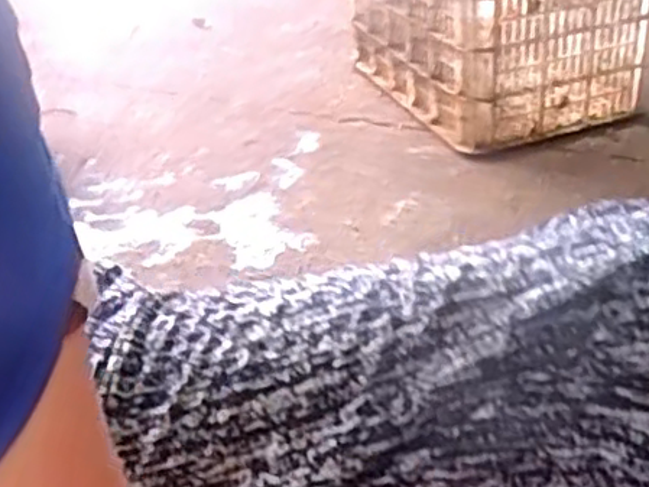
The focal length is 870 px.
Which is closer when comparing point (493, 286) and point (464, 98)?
point (493, 286)

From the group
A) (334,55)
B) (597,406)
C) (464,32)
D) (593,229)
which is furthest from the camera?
(334,55)

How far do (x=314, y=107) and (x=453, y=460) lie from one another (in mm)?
1271

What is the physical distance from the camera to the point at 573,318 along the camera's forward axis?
1.085ft

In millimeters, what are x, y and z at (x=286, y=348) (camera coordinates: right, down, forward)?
(-15, 43, 356)

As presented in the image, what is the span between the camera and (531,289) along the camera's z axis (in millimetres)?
341

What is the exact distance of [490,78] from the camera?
1.258 meters

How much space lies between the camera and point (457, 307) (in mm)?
345

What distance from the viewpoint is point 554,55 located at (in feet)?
4.266

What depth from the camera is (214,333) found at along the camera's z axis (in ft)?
1.217

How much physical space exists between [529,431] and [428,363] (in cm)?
4.6

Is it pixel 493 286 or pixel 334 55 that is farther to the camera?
pixel 334 55

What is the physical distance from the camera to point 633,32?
1.321 meters

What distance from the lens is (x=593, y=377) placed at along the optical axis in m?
0.325

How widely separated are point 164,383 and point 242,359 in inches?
1.32

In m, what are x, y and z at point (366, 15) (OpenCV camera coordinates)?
(0.077, -0.406, 1.550)

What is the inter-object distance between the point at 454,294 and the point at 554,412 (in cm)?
6.0

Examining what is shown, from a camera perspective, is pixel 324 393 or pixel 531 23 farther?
pixel 531 23

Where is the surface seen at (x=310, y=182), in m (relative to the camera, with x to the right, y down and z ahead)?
(-0.019, -0.090, 1.298)

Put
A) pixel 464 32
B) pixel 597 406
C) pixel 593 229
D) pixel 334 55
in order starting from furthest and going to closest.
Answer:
pixel 334 55
pixel 464 32
pixel 593 229
pixel 597 406

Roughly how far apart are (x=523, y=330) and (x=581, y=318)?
23mm

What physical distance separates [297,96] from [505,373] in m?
1.316

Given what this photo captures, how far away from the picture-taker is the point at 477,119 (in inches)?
52.08
